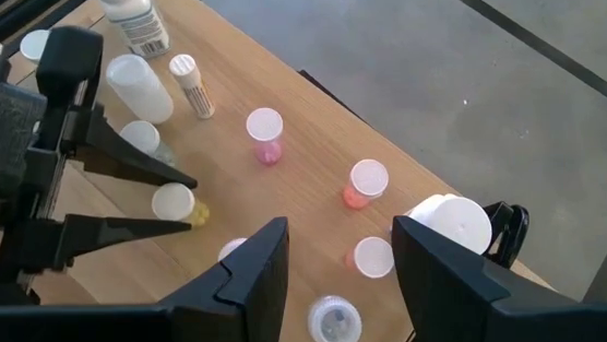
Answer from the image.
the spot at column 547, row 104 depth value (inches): 56.9
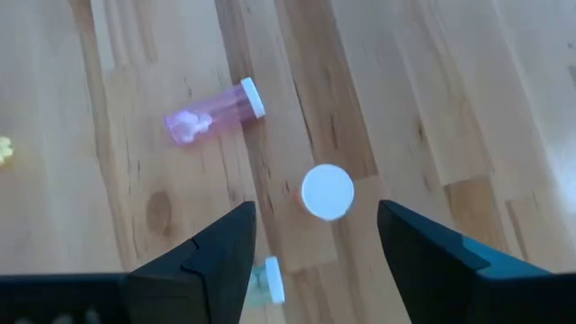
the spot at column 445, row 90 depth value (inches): 8.9
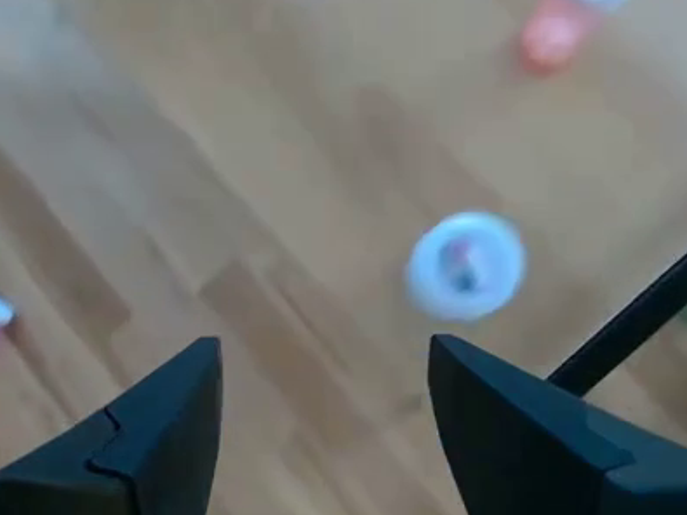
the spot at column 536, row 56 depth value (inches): 9.4
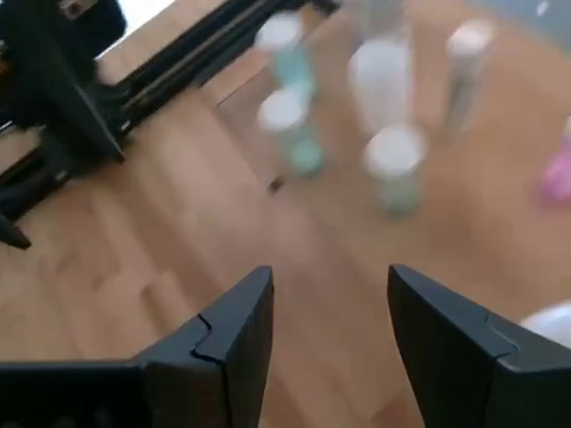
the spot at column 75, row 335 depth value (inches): 17.6
